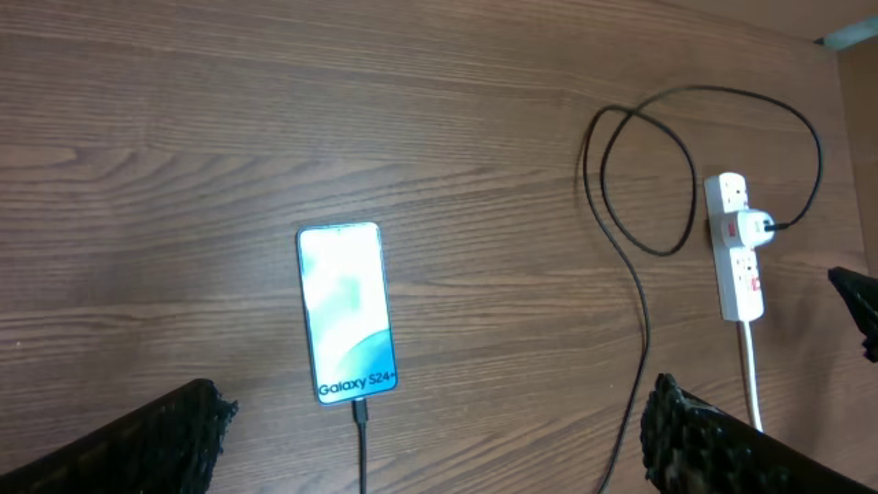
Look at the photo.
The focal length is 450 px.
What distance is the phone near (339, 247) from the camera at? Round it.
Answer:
About 41 centimeters.
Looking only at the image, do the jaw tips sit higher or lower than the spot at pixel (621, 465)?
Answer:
Higher.
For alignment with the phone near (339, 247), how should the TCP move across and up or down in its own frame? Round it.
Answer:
9 centimeters left, then 11 centimeters down.
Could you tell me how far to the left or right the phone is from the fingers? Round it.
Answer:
9 centimeters left.
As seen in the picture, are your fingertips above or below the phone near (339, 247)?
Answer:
Below.
